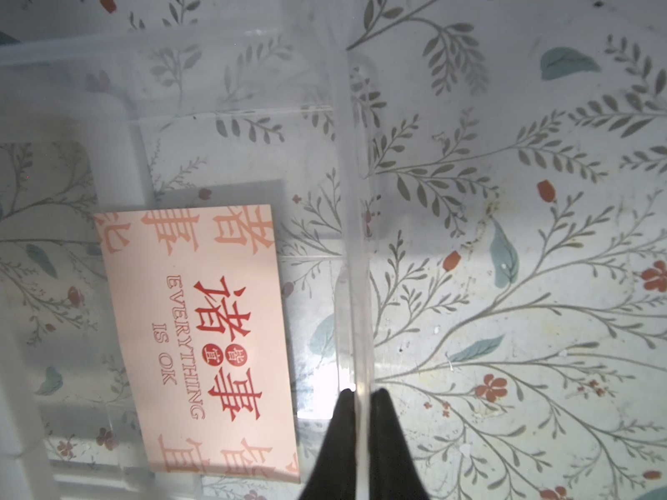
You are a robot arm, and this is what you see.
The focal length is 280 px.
(1) The length of the pale peach postcard seen at (189, 261) is what?
Solution: 15.4 cm
(2) Estimate the camera's range to the pale peach postcard seen at (189, 261).
Solution: 14.7 cm
